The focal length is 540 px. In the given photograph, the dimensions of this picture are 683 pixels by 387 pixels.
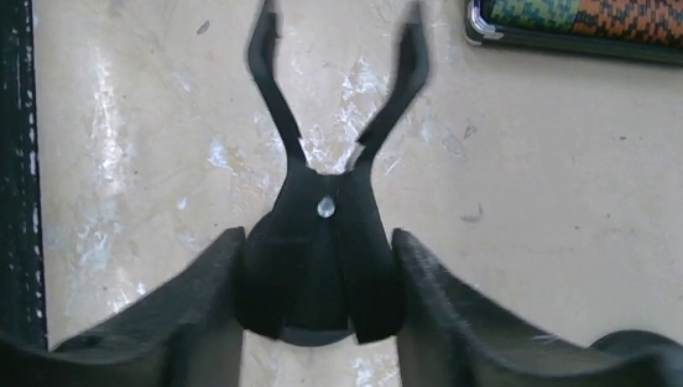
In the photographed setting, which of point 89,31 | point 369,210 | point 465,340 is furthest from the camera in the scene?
point 89,31

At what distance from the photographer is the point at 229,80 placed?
437 millimetres

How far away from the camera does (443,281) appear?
0.099 meters

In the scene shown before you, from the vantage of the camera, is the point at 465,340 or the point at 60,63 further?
the point at 60,63

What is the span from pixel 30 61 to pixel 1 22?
0.141 ft

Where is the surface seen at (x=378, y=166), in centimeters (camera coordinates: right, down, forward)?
(2.9, -2.2, 43.3)

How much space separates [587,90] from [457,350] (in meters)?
0.446

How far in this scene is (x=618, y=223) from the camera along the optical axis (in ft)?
1.437

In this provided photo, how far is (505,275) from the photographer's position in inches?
16.69

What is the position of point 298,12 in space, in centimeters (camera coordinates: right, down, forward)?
(-3.7, -15.4, 45.3)

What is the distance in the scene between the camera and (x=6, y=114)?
1.365ft

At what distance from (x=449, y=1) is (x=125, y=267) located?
34.6 cm

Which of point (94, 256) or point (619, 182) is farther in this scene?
point (619, 182)

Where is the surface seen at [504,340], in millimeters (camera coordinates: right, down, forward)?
(22, 20, 74)

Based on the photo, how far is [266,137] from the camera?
1.414 feet

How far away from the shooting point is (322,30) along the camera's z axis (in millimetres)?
451

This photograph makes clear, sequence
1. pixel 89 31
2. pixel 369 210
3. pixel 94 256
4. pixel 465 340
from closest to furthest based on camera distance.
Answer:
pixel 465 340
pixel 369 210
pixel 94 256
pixel 89 31

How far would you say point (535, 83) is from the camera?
456 mm

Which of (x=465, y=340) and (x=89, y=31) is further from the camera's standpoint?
(x=89, y=31)

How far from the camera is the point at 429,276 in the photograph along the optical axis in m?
0.102

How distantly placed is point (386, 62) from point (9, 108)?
0.308m

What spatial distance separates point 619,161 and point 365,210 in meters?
0.398

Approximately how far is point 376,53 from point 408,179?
0.111 meters
